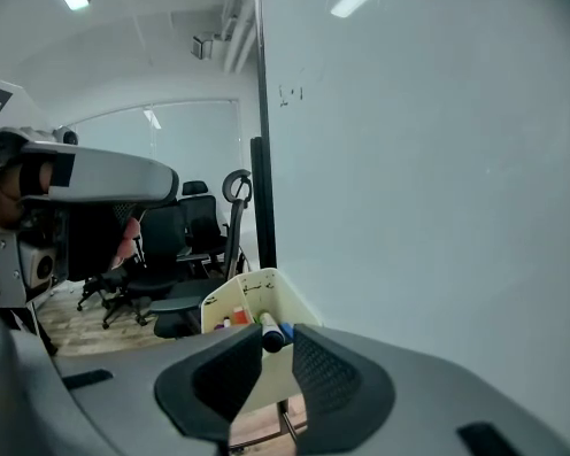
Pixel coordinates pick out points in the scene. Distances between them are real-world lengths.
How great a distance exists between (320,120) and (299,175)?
4.8 cm

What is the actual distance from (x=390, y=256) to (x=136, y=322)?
6.814 ft

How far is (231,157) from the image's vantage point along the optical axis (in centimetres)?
223.2

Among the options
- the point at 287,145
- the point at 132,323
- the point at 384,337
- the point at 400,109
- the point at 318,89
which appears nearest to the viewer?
the point at 400,109

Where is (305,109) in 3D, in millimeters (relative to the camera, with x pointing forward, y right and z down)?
(119, 16, -89)

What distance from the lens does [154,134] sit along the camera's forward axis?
68.72 inches

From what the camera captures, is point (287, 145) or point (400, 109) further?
point (287, 145)

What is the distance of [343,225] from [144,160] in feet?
0.410

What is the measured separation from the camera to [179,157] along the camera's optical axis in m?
1.946

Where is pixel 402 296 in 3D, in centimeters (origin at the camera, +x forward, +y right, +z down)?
(7.0, 5.6, 3.1)

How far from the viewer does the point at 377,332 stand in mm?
84

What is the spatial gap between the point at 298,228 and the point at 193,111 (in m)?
2.603

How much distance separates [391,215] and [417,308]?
0.143ft

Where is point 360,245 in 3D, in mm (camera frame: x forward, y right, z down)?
(94, 42, 9)

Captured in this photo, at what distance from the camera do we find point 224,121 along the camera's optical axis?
208.7cm

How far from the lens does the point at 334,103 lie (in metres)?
0.091

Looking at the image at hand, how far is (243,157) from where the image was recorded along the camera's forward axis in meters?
2.298

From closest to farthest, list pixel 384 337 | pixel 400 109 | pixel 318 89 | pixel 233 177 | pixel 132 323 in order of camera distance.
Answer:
1. pixel 400 109
2. pixel 384 337
3. pixel 318 89
4. pixel 233 177
5. pixel 132 323

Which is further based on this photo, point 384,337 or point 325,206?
point 325,206

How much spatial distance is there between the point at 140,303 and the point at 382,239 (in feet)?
6.932

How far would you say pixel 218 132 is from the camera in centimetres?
209.3

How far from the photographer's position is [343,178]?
3.90 inches

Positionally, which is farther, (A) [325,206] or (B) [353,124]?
(A) [325,206]
